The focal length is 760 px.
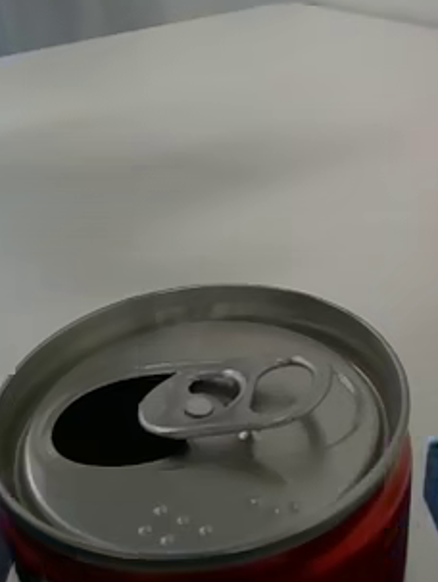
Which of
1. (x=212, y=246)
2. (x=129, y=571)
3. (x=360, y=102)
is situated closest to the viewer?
(x=129, y=571)

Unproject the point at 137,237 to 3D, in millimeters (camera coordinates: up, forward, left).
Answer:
(27, 371, 40)

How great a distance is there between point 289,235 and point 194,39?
49.1cm

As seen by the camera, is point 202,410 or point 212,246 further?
point 212,246

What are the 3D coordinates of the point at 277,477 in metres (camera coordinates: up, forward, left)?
(-0.020, 0.084, -0.006)

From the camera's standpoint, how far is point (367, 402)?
9.3 cm

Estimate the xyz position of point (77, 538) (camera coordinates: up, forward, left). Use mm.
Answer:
(-25, 78, 14)

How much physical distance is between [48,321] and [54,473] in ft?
0.74

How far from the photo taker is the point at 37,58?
76.6 centimetres

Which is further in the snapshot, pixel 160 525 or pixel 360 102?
pixel 360 102

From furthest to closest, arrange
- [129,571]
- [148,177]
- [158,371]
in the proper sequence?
[148,177] → [158,371] → [129,571]

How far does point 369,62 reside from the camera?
62.7 centimetres

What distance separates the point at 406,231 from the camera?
35.0cm

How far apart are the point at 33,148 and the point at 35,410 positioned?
43.9 centimetres

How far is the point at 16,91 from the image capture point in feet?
2.16

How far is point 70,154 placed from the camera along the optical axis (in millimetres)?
491

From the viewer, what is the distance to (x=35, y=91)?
652 millimetres

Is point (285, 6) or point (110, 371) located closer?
point (110, 371)

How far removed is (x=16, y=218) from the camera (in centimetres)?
40.7

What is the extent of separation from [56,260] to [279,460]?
0.29 metres

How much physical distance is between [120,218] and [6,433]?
30.5 centimetres

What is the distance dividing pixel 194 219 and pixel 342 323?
284 millimetres

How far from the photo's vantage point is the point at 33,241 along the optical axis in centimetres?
38.0
